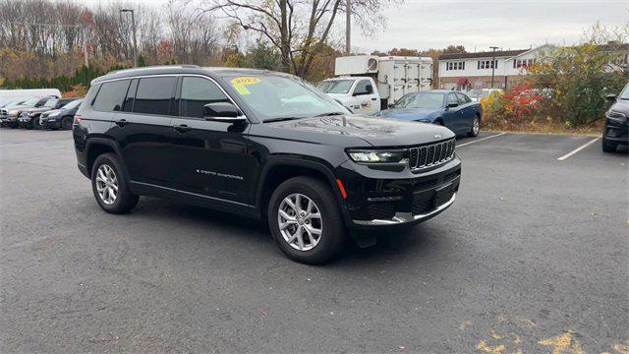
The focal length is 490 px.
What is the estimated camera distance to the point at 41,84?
140ft

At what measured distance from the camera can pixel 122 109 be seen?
20.1 ft

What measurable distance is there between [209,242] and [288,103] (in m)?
1.71

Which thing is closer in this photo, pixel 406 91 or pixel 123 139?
pixel 123 139

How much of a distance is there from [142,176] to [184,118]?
106 cm

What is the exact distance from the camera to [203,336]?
329cm

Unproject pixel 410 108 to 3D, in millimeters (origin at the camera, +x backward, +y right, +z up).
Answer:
(-13102, 2573, 1834)

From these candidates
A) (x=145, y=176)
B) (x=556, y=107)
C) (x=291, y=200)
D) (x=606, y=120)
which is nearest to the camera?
(x=291, y=200)

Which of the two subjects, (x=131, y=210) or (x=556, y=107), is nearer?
(x=131, y=210)

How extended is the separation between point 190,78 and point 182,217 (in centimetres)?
184

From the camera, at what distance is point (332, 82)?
16.0 m

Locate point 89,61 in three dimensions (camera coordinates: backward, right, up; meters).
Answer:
(-59.97, -27.60, 14.19)

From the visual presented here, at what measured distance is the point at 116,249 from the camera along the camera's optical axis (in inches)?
199

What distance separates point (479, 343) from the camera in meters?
3.14

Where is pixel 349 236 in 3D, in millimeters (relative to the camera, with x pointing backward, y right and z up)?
(-4766, 341, -581)

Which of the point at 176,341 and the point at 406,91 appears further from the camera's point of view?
the point at 406,91

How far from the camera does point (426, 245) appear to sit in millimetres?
4992

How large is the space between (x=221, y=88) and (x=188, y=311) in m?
2.40

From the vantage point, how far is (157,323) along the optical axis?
3480 millimetres

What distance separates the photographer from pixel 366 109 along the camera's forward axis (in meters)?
15.7

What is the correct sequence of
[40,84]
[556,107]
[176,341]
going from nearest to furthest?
[176,341] → [556,107] → [40,84]

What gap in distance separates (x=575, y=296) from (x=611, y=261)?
3.32 ft

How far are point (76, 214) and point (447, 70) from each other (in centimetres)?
7693
